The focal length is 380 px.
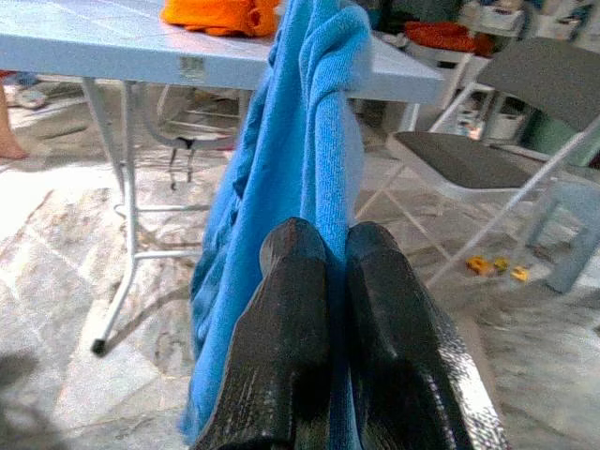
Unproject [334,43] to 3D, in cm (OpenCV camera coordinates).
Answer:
(1.1, -5.3, 11.5)

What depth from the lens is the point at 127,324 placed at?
38.78 inches

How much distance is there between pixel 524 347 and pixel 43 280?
54.53 inches

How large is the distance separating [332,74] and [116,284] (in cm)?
113.4

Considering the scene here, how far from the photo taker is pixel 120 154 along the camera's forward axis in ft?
3.046

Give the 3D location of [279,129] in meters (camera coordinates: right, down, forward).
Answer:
(-0.007, -0.033, 0.138)

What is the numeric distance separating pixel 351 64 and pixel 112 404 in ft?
3.083

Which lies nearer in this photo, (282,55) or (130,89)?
(282,55)

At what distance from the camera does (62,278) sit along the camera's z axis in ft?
3.554

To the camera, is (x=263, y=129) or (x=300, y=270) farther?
(x=263, y=129)

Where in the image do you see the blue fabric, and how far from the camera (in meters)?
(281, 140), 0.137 meters

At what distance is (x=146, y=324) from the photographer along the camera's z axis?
39.07 inches

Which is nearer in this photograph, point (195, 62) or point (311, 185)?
point (311, 185)

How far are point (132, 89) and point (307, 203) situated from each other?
0.913m

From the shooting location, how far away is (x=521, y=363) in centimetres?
107.0

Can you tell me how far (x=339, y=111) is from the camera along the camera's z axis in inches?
4.20

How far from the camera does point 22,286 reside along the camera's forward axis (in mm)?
1046

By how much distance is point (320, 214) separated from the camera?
0.095 m
